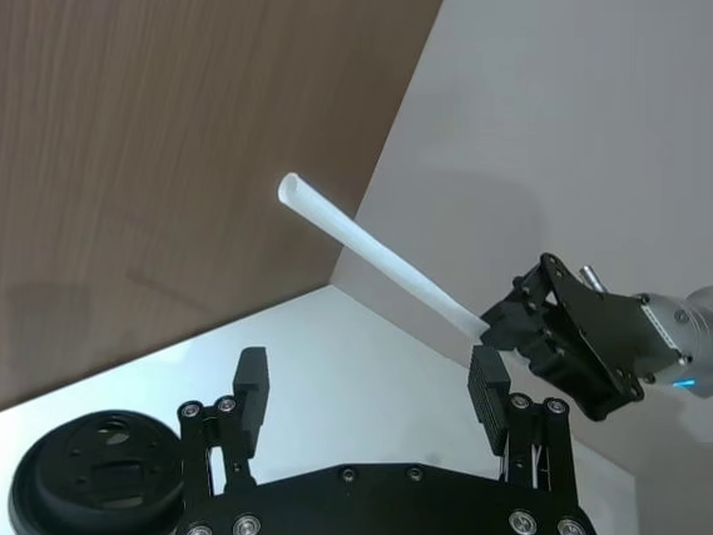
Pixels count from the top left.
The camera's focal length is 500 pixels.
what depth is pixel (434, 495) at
0.131 m.

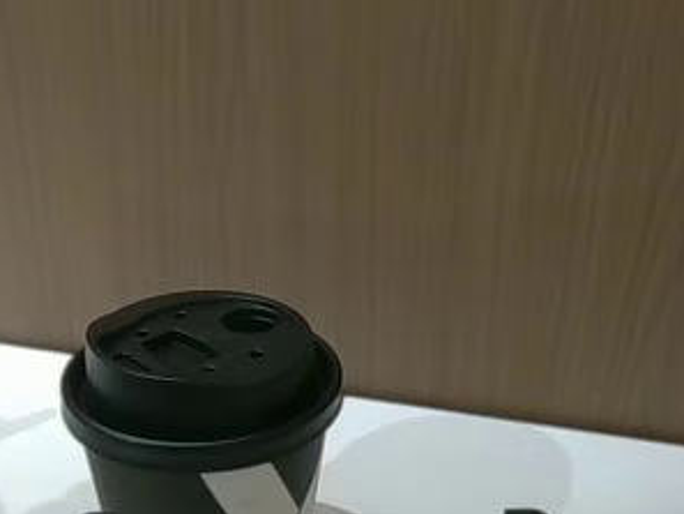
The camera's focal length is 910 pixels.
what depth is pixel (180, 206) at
0.444 m.

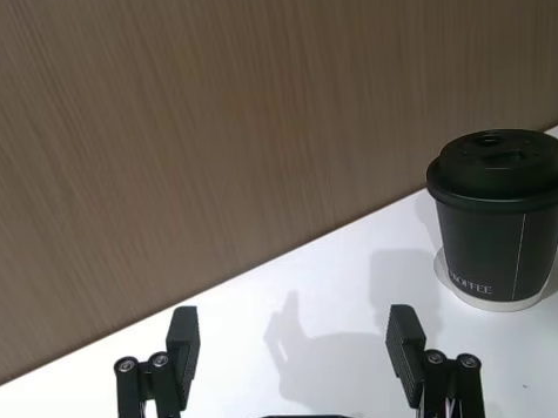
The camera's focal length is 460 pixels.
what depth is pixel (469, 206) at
0.271 m.

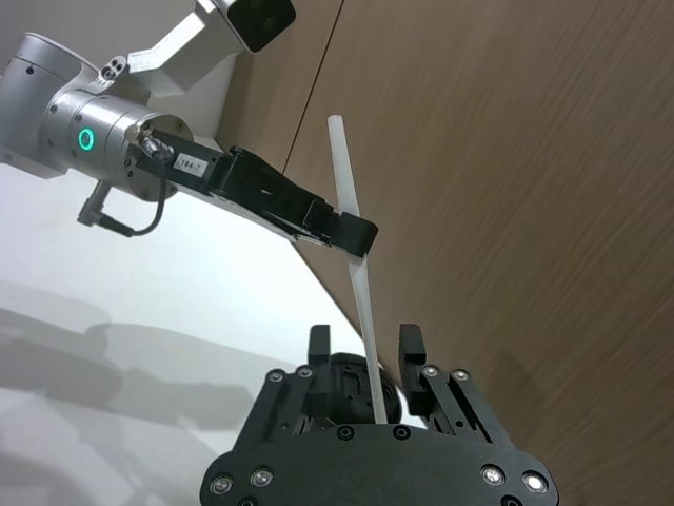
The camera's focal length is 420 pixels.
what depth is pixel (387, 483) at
0.103 m.

